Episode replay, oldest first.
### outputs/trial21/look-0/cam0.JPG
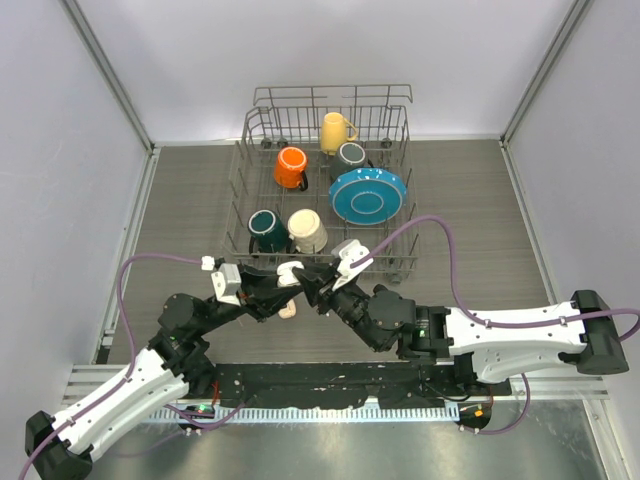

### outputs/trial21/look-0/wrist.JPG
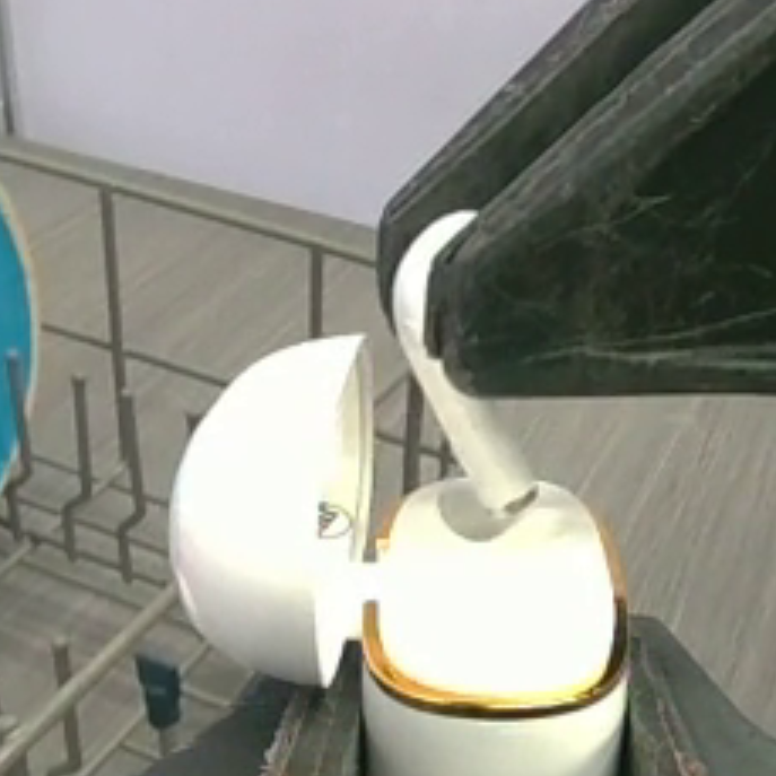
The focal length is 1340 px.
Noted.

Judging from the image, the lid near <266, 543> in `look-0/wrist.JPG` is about 2.8cm long.
